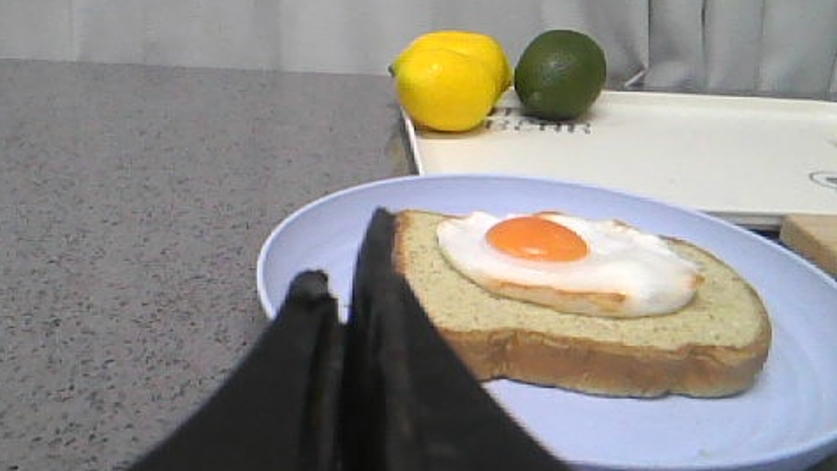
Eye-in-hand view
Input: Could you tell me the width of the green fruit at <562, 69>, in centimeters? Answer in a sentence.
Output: A grasp on the green fruit at <562, 69> requires a jaw opening of about 6.6 centimeters.
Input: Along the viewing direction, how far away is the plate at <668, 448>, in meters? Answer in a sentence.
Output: From the viewpoint of this photo, the plate at <668, 448> is 0.277 meters away.
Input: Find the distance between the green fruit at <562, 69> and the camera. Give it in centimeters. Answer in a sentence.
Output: The green fruit at <562, 69> sits 63.4 centimeters from the camera.
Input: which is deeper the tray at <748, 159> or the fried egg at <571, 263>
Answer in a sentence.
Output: Of the tray at <748, 159> and the fried egg at <571, 263>, the one farther from the camera is the tray.
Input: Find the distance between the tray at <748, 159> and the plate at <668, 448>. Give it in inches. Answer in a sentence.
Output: A straight line from the tray at <748, 159> to the plate at <668, 448> would be 14.3 inches long.
